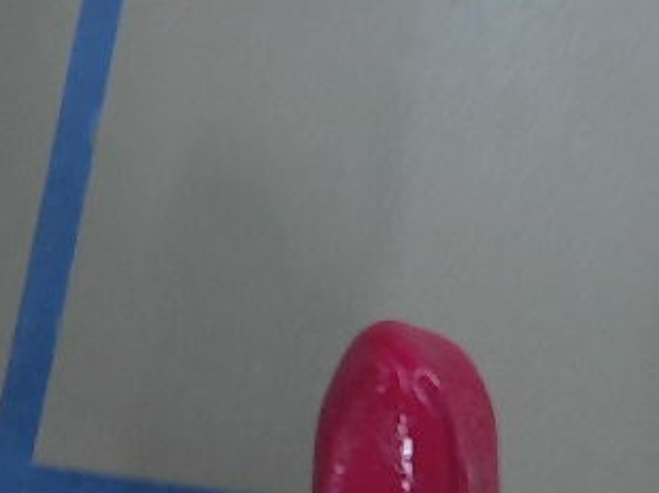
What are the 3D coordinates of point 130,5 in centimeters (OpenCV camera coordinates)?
(-5.7, -6.9, 28.3)

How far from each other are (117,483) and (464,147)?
5.29 inches

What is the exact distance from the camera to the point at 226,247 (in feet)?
0.900

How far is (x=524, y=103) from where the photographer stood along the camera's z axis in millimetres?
294

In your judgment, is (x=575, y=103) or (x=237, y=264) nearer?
(x=237, y=264)

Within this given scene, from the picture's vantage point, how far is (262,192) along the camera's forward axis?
27.9cm

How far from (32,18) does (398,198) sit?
11.5 centimetres

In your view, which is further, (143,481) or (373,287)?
(373,287)

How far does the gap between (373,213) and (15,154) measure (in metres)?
0.100

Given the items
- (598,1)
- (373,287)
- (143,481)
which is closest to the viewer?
(143,481)

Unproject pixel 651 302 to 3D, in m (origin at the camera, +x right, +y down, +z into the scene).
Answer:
(0.095, 0.017, 0.289)

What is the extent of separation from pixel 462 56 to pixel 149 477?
0.149 metres

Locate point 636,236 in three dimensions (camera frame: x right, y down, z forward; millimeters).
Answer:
(92, -3, 292)

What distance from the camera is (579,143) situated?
294 millimetres

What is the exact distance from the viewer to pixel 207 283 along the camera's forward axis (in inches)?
10.69

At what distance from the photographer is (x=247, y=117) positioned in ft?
0.926

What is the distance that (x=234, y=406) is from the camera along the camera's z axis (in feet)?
0.874

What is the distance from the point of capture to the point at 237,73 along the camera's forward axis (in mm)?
284

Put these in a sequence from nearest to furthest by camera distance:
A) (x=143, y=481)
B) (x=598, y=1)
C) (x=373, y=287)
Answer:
1. (x=143, y=481)
2. (x=373, y=287)
3. (x=598, y=1)

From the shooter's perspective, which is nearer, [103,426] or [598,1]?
[103,426]

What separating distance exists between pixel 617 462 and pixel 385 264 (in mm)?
86

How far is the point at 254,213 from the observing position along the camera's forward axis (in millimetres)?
277

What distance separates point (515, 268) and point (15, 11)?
0.523 feet
